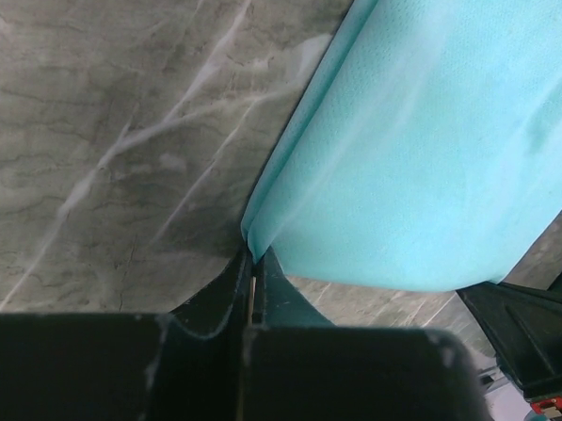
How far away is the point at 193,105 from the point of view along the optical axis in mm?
108

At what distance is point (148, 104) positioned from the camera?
0.331ft

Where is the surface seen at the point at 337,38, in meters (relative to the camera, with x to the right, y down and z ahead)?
(0.018, -0.056, 0.120)

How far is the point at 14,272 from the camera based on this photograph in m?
0.11

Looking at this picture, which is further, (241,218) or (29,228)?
(241,218)

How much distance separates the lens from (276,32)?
109mm

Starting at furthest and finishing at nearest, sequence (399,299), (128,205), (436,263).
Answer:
(399,299), (436,263), (128,205)

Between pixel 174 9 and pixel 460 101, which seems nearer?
pixel 174 9

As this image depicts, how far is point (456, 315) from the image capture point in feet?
1.10

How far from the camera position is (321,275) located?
174 millimetres

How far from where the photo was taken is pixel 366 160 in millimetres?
150

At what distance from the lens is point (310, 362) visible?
0.104 ft

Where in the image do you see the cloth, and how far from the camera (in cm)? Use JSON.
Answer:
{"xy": [425, 150], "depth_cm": 16.2}

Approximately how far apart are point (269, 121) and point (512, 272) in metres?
0.33

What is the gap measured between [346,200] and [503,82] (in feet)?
0.29

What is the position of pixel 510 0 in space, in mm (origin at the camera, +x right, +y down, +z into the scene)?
(87, -80, 140)

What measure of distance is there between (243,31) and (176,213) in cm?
6.1

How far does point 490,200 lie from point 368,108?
115 mm
